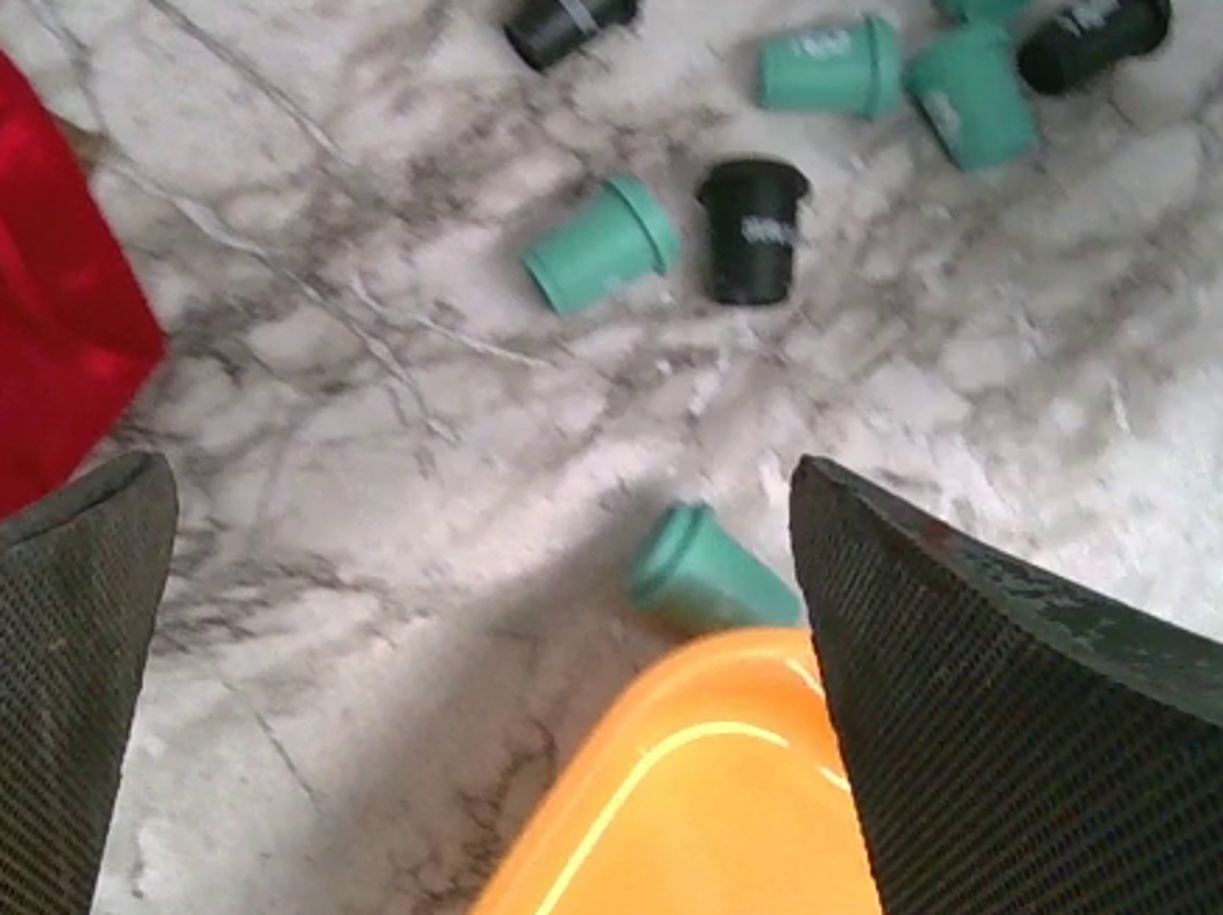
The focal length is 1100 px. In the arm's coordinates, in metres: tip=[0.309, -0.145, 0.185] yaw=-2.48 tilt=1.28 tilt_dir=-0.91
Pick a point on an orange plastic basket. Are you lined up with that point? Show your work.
Orange plastic basket: at (687, 874)
Spot straight below the gripper: (457, 650)
Offset right in the image ≈ 0.062 m
Offset up in the image ≈ -0.059 m
Image right, in the arm's axes = (cos(yaw), sin(yaw)) = (cos(-2.48), sin(-2.48)) = (-0.789, -0.614)
Image up, in the arm's axes = (-sin(yaw), cos(yaw)) = (0.614, -0.789)
Move = offset right × image right + offset up × image up = 0.062 × (-0.789, -0.614) + (-0.059) × (0.614, -0.789) = (-0.085, 0.008) m
Target = tip + move = (0.309, -0.145) + (-0.085, 0.008) = (0.224, -0.137) m
Length of the move = √((-0.085)² + 0.008²) = 0.085 m
Lined up (within 0.02 m)? 0.085 ≥ 0.02, so no
